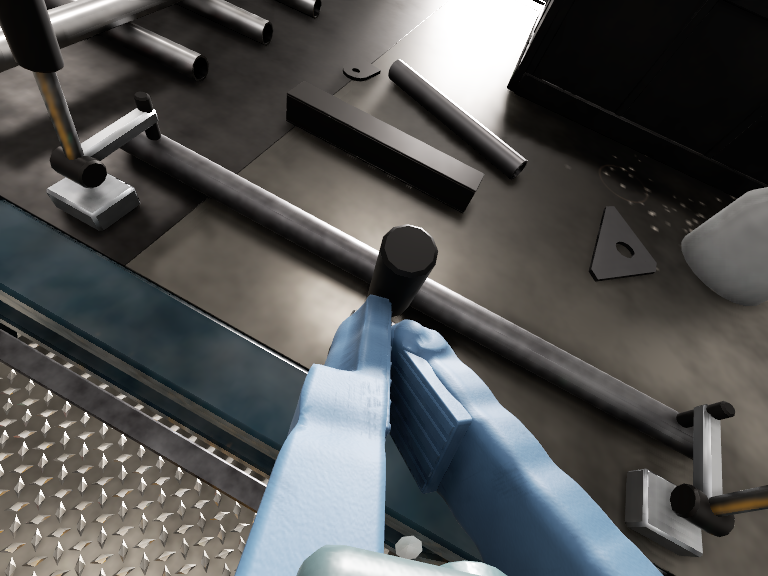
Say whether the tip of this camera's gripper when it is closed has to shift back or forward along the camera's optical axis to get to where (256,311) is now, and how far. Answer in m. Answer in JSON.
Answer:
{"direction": "forward", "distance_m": 0.107}

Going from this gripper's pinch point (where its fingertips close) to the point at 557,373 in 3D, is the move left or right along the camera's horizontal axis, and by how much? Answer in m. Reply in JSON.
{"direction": "right", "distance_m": 0.125}

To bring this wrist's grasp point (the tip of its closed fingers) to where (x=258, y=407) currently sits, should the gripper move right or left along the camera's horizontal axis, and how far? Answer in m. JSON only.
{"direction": "left", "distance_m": 0.075}

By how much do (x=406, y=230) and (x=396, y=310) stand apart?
43 millimetres

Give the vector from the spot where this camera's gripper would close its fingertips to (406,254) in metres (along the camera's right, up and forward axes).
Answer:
(0.008, 0.030, -0.027)

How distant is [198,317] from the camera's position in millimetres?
245

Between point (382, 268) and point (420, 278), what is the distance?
1.3cm

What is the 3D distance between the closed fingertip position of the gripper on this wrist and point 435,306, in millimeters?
127

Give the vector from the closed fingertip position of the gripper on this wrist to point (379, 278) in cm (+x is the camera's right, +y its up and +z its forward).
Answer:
(-0.1, 2.2, -1.5)

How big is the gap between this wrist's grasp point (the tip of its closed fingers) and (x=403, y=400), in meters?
0.039

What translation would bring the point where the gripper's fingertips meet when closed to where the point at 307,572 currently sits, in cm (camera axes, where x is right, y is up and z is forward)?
(-0.5, -0.1, -12.3)

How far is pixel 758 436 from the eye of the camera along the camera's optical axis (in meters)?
0.303

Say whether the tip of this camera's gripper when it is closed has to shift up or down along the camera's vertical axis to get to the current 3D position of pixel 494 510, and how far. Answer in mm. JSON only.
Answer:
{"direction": "down", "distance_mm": 34}

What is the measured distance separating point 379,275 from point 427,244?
0.021m

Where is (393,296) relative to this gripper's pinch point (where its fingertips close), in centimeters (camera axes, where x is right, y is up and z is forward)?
(0.4, 1.6, -0.9)

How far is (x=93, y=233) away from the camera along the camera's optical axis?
259 millimetres

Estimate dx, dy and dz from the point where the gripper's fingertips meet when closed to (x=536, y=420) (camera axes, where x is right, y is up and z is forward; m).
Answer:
(0.109, -0.075, 0.114)

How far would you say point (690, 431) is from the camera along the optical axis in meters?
0.260

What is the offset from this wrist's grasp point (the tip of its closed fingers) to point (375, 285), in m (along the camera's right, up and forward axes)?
(-0.003, 0.020, -0.005)

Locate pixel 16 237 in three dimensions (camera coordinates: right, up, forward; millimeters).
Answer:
(-242, 33, 244)
